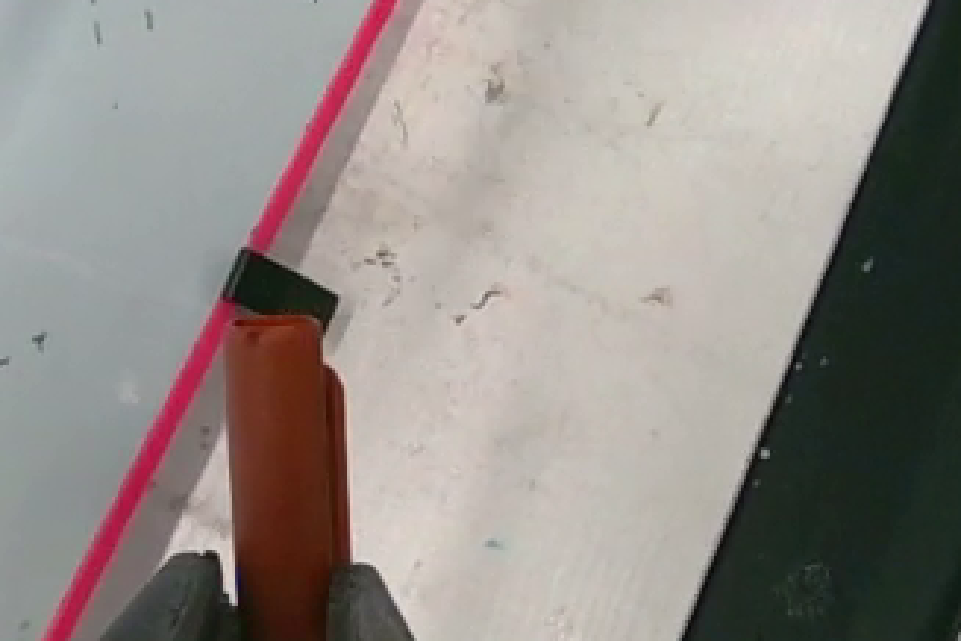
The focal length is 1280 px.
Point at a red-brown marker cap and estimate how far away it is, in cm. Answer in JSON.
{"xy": [286, 457], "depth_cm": 13.9}
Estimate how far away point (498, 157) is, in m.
0.335
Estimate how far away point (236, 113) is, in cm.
29.7
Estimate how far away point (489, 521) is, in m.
0.320
